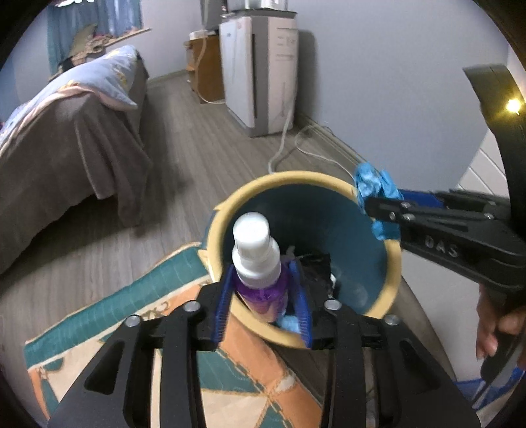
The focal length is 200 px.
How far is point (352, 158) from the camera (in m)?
0.719
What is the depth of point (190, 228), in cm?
58.2
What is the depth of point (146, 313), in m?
0.203
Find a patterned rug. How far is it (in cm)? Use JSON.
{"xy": [249, 388], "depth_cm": 15.8}
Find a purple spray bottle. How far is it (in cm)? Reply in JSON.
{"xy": [262, 278], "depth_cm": 9.9}
